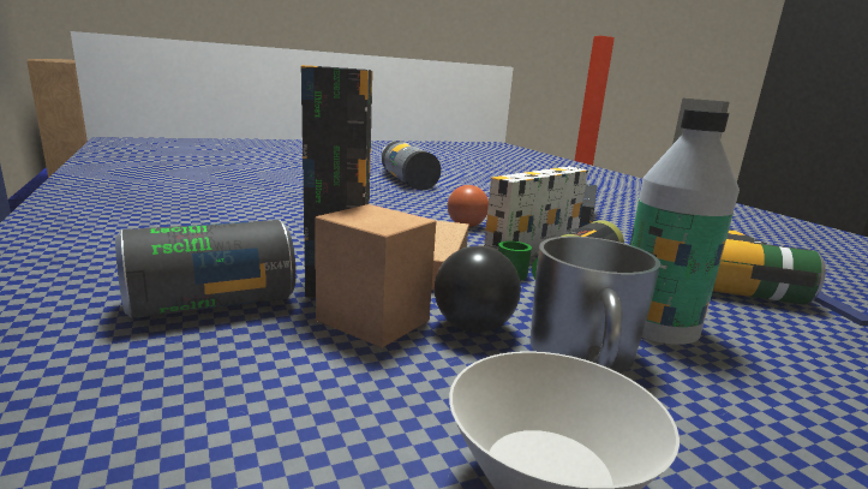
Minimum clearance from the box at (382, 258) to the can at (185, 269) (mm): 27 mm
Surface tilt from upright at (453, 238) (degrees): 90°
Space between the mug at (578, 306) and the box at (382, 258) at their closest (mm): 78 mm
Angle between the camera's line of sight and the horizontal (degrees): 18°
